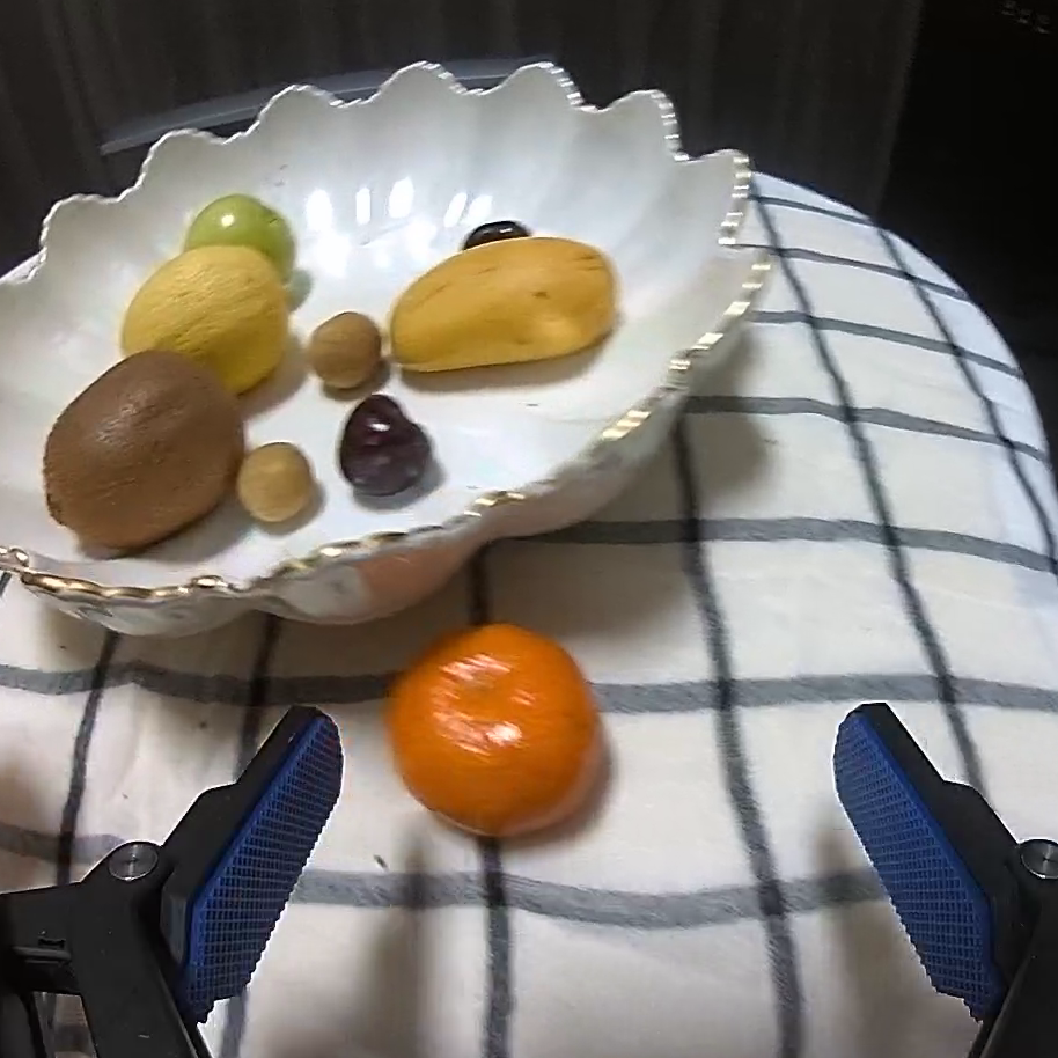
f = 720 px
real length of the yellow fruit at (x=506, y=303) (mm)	72
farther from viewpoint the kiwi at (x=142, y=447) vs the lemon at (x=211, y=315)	lemon
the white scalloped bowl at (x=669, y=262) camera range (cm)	22.7
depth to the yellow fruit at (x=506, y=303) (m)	0.212
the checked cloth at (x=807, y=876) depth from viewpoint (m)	0.142
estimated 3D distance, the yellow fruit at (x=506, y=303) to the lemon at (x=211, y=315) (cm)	9.5
